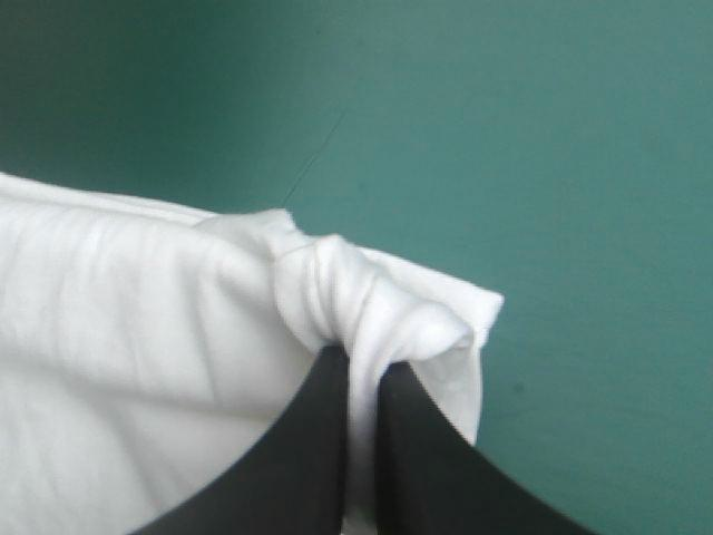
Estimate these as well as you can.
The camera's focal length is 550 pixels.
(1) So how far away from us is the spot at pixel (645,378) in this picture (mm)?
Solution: In this image, the depth of the spot at pixel (645,378) is roughly 191 millimeters.
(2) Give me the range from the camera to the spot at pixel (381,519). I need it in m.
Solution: The spot at pixel (381,519) is at a depth of 0.092 meters.
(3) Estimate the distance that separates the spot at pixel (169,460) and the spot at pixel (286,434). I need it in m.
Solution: The estimated distance from the spot at pixel (286,434) to the spot at pixel (169,460) is 0.111 meters.
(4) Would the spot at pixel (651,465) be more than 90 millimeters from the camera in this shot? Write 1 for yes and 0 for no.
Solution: 1
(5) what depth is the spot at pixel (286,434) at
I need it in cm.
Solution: The range from the camera to the spot at pixel (286,434) is 8.3 centimeters.
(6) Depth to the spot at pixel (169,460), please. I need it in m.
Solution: From where the picture was taken, the spot at pixel (169,460) is about 0.174 meters away.
